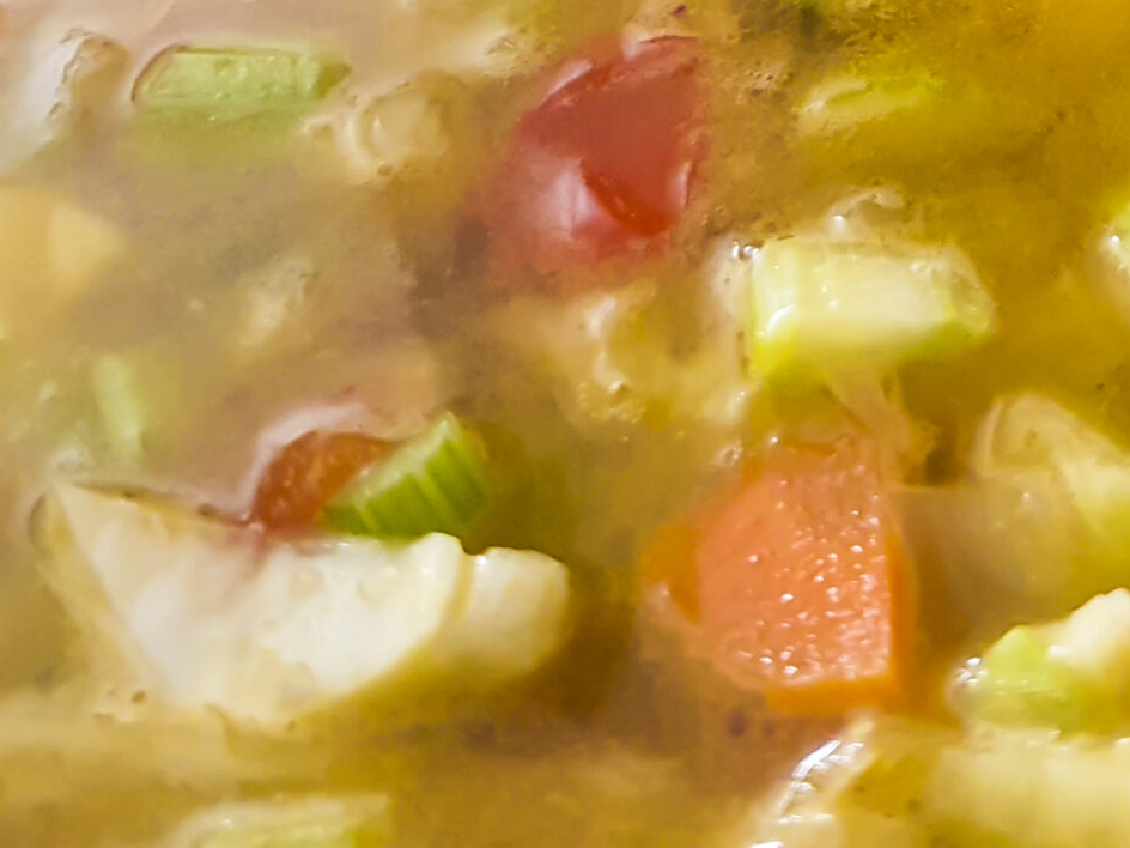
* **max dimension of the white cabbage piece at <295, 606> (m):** 0.03
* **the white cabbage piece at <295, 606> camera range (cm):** 25
